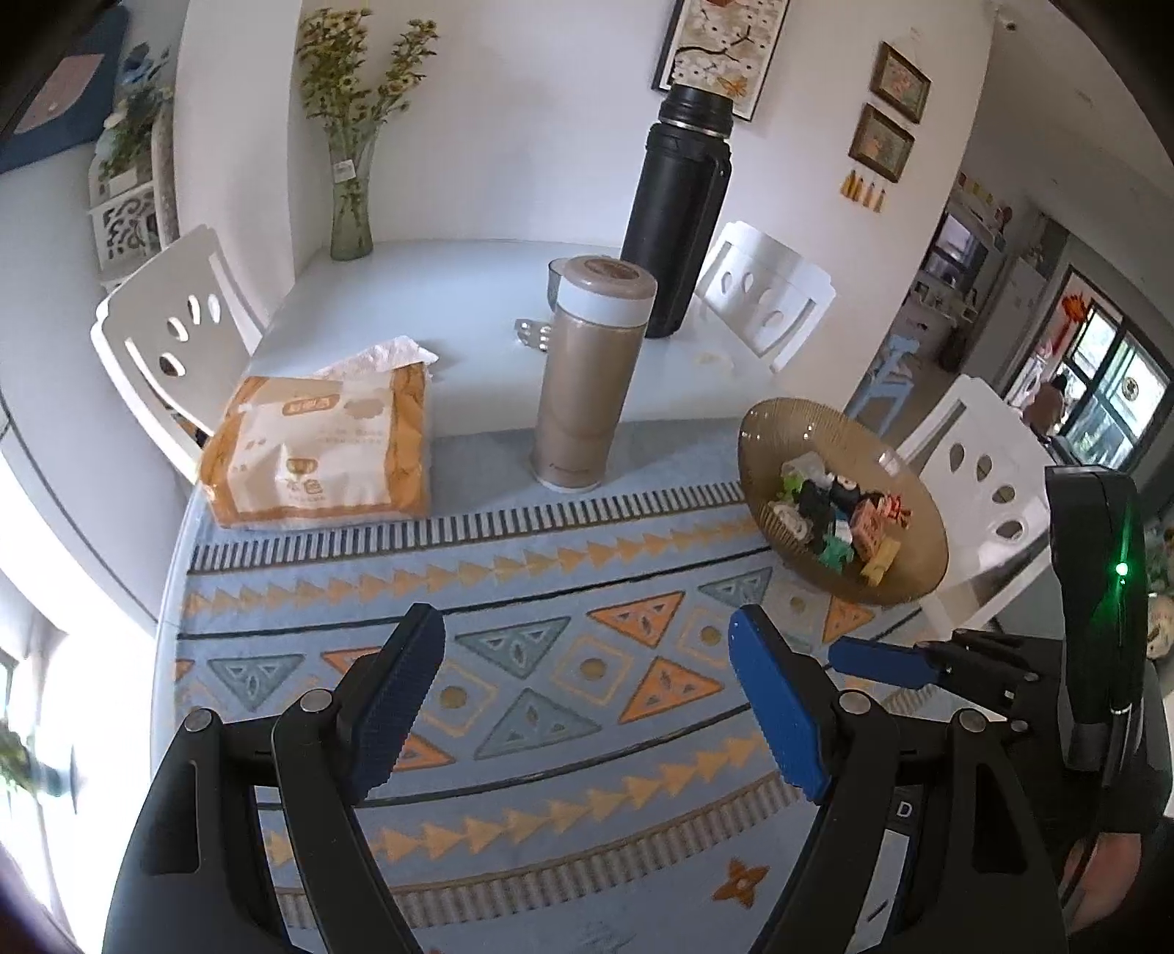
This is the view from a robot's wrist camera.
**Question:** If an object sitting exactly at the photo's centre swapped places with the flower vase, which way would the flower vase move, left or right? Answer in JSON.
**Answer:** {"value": "right"}

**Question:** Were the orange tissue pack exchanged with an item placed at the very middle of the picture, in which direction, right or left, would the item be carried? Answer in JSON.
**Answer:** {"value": "left"}

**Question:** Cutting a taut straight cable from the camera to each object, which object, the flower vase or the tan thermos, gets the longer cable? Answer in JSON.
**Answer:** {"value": "the flower vase"}

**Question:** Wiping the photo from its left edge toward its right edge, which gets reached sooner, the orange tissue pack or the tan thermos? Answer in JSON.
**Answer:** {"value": "the orange tissue pack"}

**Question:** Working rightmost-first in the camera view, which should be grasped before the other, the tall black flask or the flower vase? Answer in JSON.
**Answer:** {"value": "the tall black flask"}

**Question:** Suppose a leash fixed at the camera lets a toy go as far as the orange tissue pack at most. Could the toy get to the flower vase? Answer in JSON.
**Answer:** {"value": "no"}

